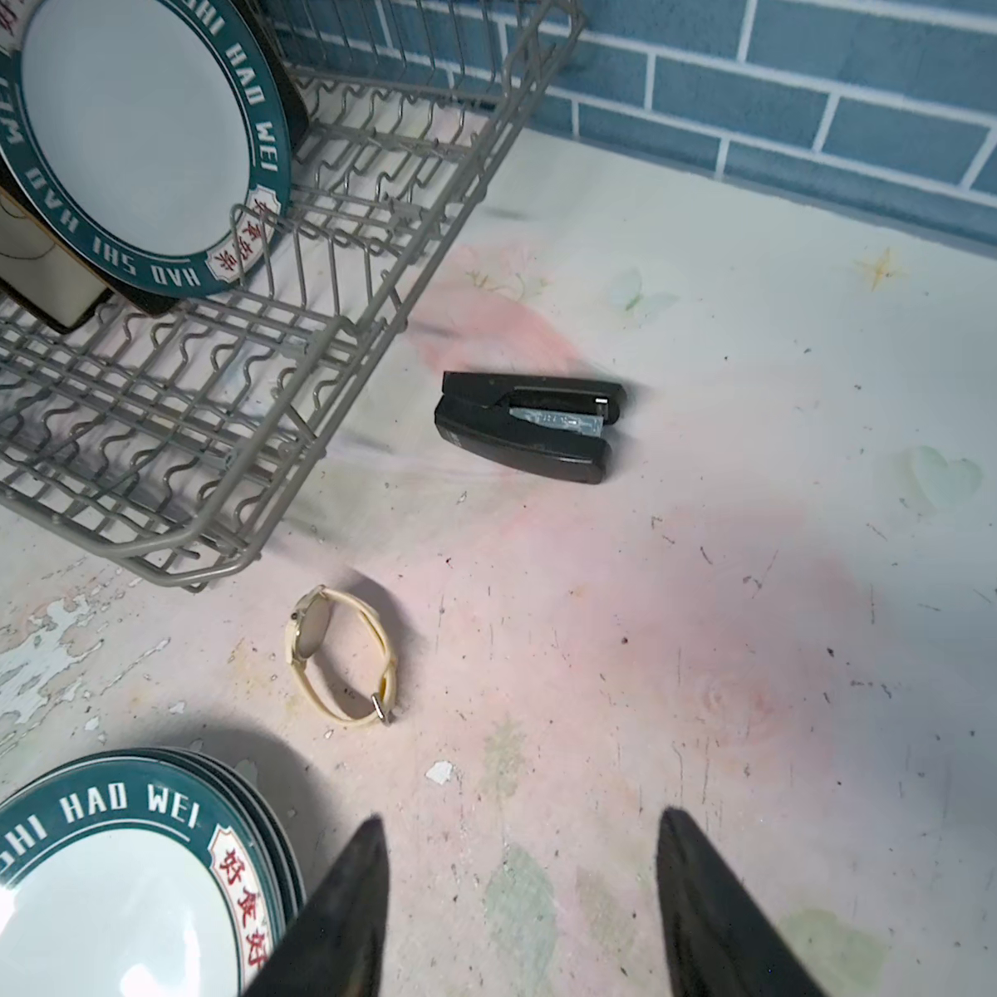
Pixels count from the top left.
> Dragging the plate at (130, 95) to the left in the image: toward the centre or away from the centre?
away from the centre
> With x growing to the right, is centre_x minus the plate at (130, 95)'s x less than zero?
no
